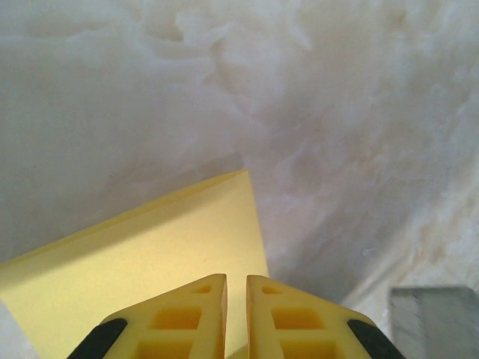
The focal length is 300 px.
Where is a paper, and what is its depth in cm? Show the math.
Pixel: (198, 232)
Opposite edges: (31, 341), (263, 249)
Size in the image = sqrt((263 - 31)^2 + (341 - 249)^2) = 250 px
Physical size: about 10.2 cm
Depth = focal length * physical size / size in the image = 300 * 10.2 / 250 = 12.2 cm
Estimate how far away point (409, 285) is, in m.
0.252
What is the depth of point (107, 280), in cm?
11.3
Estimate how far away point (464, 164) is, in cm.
27.0
